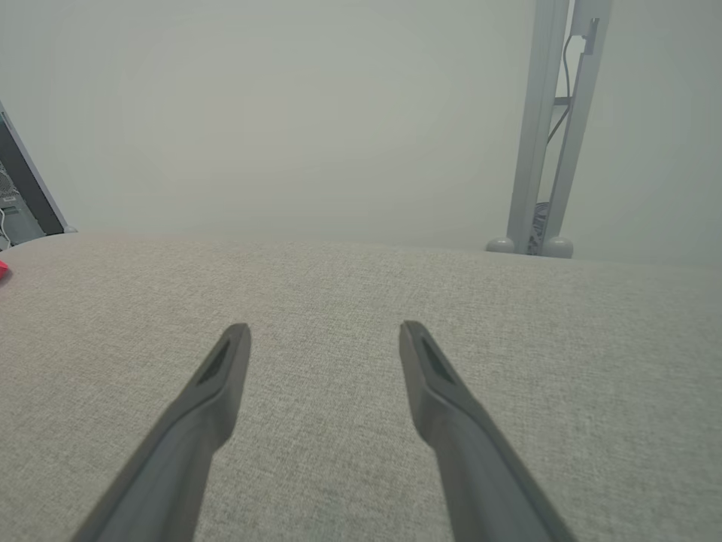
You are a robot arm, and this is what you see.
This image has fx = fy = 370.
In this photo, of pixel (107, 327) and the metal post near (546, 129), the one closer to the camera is pixel (107, 327).
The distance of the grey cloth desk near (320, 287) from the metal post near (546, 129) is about 39.9 cm.
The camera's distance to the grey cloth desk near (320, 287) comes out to 26.4 cm.
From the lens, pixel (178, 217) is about 72.9 cm away.
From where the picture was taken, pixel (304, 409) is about 16.6 cm away.
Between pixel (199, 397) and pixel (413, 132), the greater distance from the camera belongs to pixel (413, 132).
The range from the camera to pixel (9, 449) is 15.6 cm.
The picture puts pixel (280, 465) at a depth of 14.2 cm.
